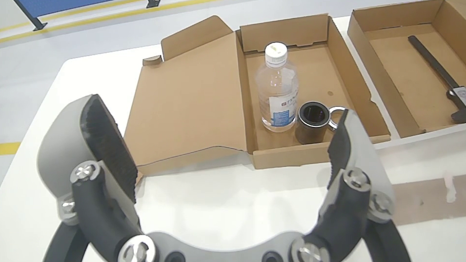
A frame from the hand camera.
**Question:** Does a 0.1 metres opening suffice to grasp the bottle seen at [277, 87] across its width? Format: JSON
**Answer:** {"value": true}

